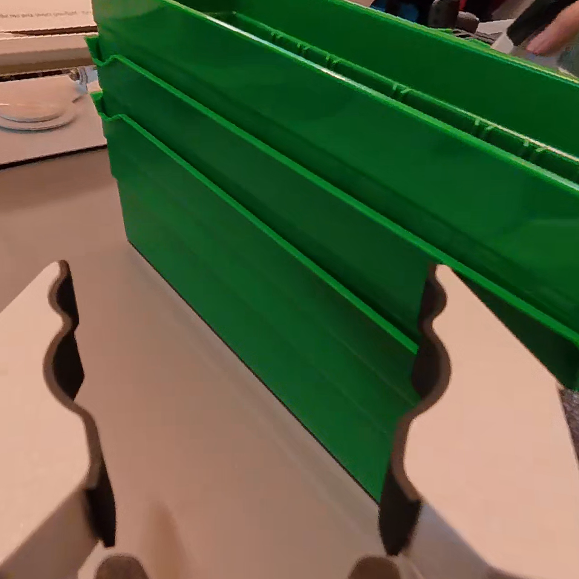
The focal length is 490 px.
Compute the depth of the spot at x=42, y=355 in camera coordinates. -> 9.0 centimetres.
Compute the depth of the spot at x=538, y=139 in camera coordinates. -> 21.4 centimetres.
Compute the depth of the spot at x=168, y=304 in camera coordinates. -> 30.6 centimetres.
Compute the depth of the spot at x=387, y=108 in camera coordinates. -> 14.7 centimetres.
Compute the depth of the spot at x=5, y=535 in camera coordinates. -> 6.0 centimetres.
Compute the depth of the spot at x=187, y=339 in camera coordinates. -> 28.6 centimetres.
